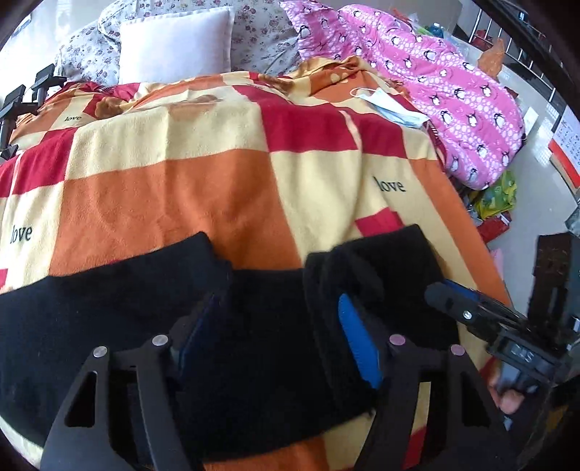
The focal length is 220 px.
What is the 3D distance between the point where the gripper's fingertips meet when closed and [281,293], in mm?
12

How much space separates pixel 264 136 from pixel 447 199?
0.296 metres

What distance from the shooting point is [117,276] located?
124 millimetres

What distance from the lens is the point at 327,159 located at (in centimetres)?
24.7

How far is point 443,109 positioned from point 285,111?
0.706 meters

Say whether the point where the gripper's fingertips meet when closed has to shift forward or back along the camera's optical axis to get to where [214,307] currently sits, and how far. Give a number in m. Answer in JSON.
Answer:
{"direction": "back", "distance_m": 0.024}

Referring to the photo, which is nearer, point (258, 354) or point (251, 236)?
point (258, 354)

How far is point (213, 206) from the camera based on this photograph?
0.623ft

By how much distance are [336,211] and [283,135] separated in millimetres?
109

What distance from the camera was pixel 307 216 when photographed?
213mm

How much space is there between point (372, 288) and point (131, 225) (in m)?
0.200

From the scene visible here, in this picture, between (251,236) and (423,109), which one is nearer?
(251,236)

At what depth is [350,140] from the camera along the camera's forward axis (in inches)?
10.38

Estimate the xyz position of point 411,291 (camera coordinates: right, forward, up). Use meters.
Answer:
(0.092, 0.131, -0.038)

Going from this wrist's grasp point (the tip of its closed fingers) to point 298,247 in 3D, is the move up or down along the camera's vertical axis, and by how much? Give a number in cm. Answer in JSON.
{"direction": "up", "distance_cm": 2.5}

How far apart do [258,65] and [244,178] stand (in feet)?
2.308

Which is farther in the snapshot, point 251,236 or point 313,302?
point 251,236

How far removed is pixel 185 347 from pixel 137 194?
17.5cm

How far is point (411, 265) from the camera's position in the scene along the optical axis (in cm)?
13.3

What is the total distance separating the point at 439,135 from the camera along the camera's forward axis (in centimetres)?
46.7

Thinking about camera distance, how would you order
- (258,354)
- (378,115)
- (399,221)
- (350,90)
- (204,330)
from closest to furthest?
(204,330), (258,354), (399,221), (378,115), (350,90)

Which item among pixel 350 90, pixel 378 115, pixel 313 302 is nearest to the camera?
pixel 313 302

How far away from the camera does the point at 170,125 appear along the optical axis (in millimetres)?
199

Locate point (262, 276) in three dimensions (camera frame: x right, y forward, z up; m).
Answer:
(-0.011, 0.147, -0.026)

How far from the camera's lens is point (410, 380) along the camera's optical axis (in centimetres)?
5.0

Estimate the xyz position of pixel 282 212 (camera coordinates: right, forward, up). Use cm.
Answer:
(0.4, 21.2, 2.4)

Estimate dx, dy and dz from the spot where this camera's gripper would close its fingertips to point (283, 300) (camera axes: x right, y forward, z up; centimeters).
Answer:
(0.3, 0.8, -0.6)
